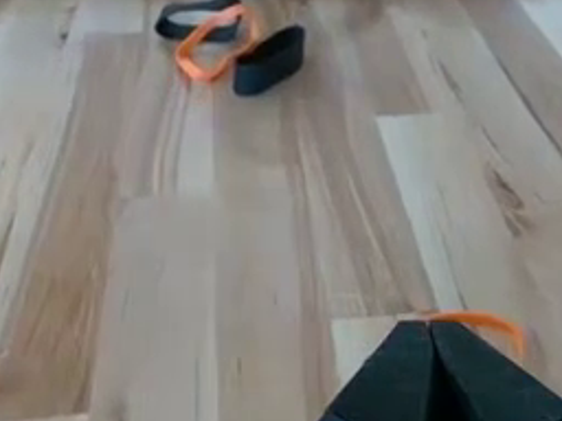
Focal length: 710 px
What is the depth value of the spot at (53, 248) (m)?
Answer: Roughly 0.317 meters.
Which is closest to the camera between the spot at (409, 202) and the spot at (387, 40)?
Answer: The spot at (409, 202).
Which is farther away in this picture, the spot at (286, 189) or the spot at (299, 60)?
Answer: The spot at (299, 60).
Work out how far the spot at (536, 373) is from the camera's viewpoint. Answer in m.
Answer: Roughly 0.253 meters.
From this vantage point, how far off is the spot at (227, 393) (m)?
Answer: Roughly 0.254 meters.
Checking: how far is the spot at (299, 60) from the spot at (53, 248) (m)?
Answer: Roughly 0.187 meters.
